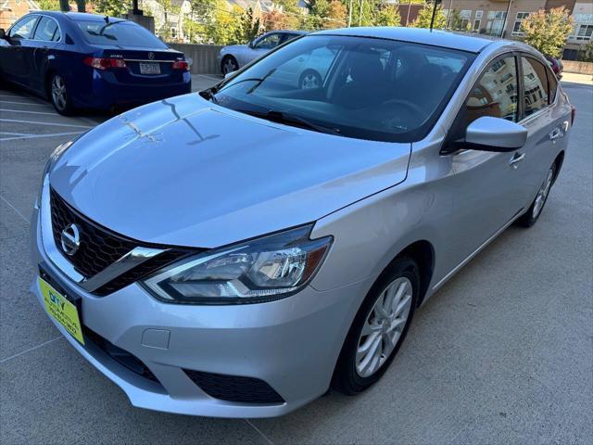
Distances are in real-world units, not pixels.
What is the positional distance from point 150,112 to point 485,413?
2.37 meters

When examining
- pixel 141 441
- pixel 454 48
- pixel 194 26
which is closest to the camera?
pixel 141 441

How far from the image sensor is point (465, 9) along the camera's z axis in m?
59.2

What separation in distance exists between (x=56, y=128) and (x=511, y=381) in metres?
6.02

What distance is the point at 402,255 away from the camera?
6.94 ft

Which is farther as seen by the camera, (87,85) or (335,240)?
(87,85)

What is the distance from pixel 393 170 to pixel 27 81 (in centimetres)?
728

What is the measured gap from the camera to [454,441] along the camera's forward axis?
6.77ft

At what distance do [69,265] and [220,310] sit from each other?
2.32ft

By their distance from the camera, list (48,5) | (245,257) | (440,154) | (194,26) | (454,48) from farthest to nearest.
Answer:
(48,5), (194,26), (454,48), (440,154), (245,257)

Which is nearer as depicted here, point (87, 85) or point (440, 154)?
point (440, 154)

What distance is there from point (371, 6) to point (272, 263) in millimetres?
73530

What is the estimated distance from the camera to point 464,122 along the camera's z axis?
2.47m

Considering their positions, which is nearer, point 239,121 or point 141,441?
point 141,441

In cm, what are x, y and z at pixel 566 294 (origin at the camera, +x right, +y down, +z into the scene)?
(193, 51, 339)

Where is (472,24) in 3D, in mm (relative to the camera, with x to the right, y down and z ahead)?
(21607, -24343, 58500)

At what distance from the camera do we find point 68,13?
690 cm

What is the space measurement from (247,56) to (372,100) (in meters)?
10.9

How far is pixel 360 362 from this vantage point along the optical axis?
2104 millimetres

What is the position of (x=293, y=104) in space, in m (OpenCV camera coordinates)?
(-0.02, -0.67, 2.70)

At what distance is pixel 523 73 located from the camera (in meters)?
3.28

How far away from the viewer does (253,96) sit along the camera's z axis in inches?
112

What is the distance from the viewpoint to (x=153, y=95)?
666 centimetres
